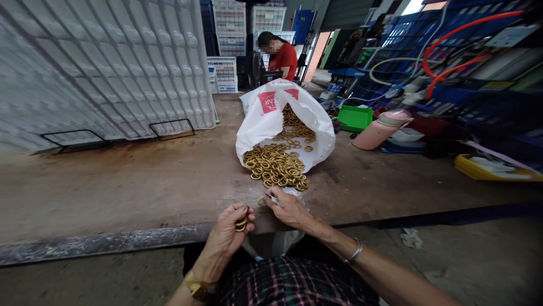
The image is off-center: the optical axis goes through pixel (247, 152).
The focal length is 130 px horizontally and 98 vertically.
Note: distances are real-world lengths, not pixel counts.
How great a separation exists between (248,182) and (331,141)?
277mm

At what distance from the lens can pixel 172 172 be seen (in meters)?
0.431

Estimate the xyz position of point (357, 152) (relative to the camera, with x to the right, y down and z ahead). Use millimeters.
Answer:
(431, -1, 517)

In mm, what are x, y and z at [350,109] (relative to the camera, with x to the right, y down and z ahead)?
(561, -310, 714)

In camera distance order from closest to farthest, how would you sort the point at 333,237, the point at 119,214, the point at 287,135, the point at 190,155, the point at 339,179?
the point at 333,237
the point at 119,214
the point at 339,179
the point at 190,155
the point at 287,135

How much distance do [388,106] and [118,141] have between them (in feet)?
3.665

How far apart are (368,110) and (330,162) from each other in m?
0.549

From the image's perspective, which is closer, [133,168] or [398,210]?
[398,210]

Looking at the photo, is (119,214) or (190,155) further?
(190,155)

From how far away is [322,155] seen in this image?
14.90 inches

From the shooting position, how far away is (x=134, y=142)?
1.838 feet

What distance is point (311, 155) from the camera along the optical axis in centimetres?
49.6

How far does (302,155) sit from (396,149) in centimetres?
38.0

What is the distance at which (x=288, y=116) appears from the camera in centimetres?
66.3

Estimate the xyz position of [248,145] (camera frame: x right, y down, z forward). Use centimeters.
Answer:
(0.3, -2.8, 41.1)

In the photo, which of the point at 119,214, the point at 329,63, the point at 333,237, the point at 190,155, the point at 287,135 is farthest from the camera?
the point at 329,63

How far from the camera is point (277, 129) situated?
410 millimetres

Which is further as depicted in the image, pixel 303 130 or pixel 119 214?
pixel 303 130

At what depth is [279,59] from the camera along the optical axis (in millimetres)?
1378

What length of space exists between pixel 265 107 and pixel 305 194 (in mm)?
425

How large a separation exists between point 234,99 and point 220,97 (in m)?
0.113

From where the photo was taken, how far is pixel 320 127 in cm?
37.6

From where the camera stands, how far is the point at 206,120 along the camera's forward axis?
0.605 m
